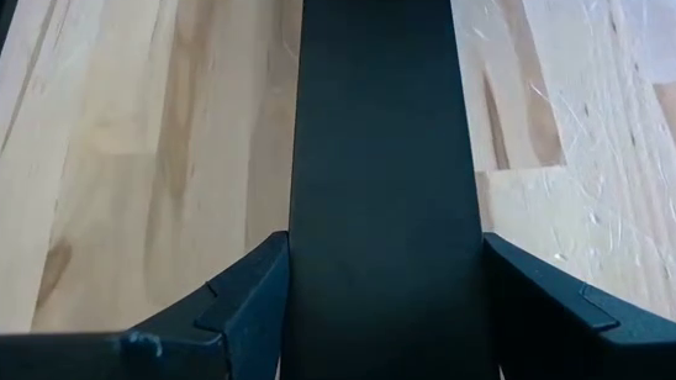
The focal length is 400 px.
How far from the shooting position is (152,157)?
7.35 inches

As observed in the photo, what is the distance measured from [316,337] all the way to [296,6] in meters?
0.175

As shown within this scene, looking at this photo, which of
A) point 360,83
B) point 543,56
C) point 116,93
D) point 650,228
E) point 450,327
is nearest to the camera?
point 450,327

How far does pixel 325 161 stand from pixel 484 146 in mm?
89

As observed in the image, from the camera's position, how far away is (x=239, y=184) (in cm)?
17.6

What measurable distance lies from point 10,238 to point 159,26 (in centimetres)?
12.5

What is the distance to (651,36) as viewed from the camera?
17.6cm

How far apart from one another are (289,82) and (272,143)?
0.033 m

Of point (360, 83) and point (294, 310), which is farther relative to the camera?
point (360, 83)

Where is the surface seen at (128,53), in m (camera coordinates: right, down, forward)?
(-0.109, -0.071, 0.210)

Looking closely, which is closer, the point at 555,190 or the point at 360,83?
the point at 360,83

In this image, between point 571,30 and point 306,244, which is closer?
point 306,244

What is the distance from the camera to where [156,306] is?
0.163m

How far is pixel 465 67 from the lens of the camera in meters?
0.182

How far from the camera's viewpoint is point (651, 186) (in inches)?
6.07

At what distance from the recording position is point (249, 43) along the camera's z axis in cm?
20.2

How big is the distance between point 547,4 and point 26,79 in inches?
10.56

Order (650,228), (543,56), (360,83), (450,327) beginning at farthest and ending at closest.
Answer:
(543,56) → (650,228) → (360,83) → (450,327)

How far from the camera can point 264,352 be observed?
0.080 meters

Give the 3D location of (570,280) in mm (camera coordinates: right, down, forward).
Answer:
(44, 17, 75)

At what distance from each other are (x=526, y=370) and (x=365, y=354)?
0.106 ft

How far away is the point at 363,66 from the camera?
123mm

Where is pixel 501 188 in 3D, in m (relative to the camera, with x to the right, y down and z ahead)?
(0.067, -0.001, 0.162)
